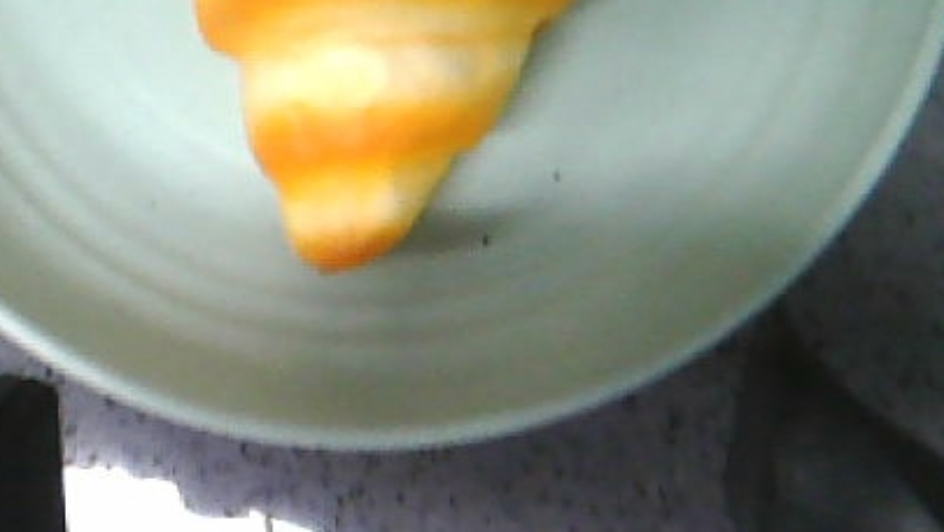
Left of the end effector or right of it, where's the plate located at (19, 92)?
Left, I think.
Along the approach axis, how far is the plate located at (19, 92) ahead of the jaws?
0.094 meters from the fingertips.
